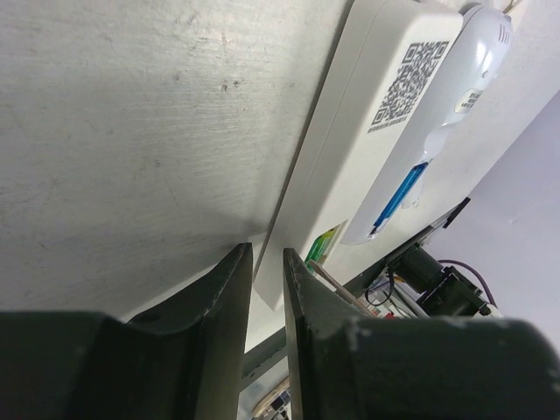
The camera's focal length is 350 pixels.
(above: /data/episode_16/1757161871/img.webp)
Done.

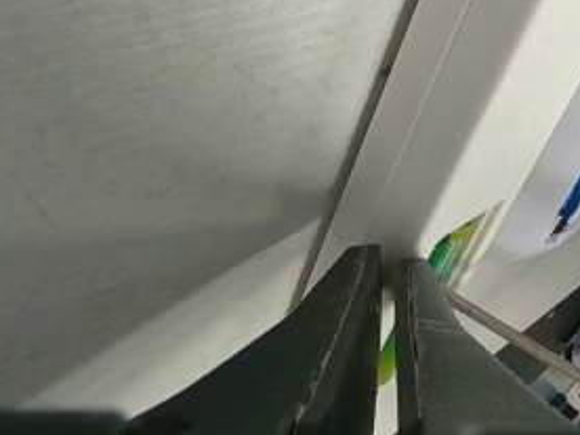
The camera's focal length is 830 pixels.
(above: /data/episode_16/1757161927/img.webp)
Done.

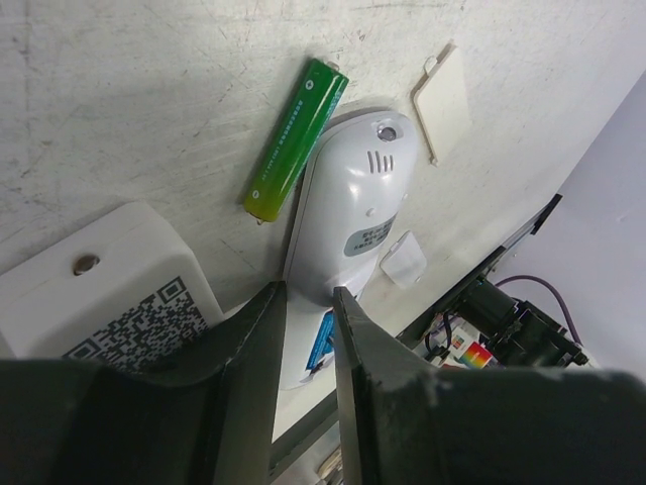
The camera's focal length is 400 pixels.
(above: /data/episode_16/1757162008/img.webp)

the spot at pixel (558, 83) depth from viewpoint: 26.6 cm
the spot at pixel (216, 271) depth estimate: 12.4 cm
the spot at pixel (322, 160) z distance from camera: 11.2 cm
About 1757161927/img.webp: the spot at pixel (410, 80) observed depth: 13.0 cm
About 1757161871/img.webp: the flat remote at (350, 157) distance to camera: 11.5 cm
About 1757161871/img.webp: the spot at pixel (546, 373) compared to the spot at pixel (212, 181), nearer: the spot at pixel (546, 373)
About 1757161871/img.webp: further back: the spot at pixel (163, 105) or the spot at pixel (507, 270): the spot at pixel (507, 270)
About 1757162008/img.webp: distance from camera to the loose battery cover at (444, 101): 15.5 cm
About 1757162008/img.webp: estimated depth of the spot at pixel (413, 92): 14.1 cm
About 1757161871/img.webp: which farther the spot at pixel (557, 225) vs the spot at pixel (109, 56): the spot at pixel (557, 225)
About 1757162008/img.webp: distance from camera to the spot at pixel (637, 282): 66.2 cm
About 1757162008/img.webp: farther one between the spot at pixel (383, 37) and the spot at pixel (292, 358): the spot at pixel (292, 358)
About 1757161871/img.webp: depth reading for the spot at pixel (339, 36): 10.2 cm
